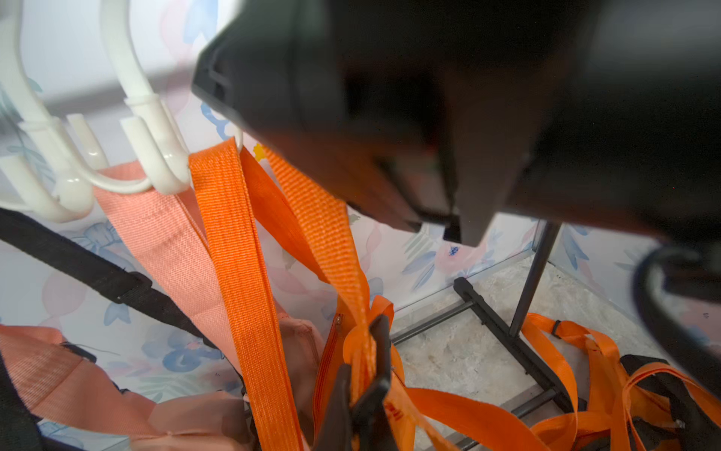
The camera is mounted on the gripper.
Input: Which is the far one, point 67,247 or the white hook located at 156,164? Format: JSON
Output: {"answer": "point 67,247"}
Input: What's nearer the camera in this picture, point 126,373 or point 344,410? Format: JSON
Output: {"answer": "point 344,410"}
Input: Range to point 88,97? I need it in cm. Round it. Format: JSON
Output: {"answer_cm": 26}
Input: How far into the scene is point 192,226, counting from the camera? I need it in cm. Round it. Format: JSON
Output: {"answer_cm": 16}
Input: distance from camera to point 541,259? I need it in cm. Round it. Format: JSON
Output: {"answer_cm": 36}
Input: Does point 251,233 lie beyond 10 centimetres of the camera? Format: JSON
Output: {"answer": true}
